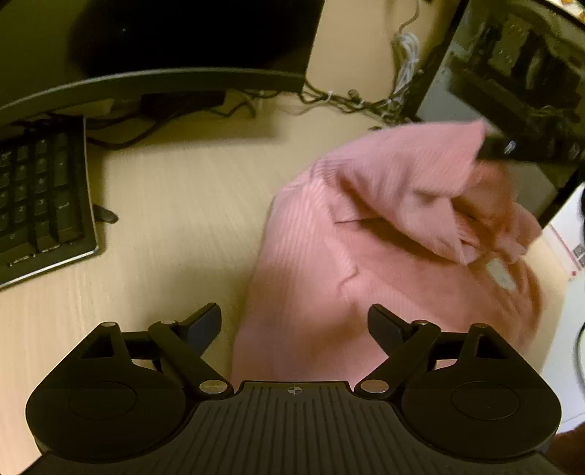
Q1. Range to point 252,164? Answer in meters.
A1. Approx. 0.29 m

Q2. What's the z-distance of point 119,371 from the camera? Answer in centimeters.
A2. Approx. 6 cm

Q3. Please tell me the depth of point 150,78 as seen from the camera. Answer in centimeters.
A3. Approx. 16 cm

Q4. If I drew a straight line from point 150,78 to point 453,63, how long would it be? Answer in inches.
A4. Approx. 22 in

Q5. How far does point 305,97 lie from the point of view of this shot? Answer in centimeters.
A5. Approx. 44 cm

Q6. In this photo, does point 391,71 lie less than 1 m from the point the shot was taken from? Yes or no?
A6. Yes

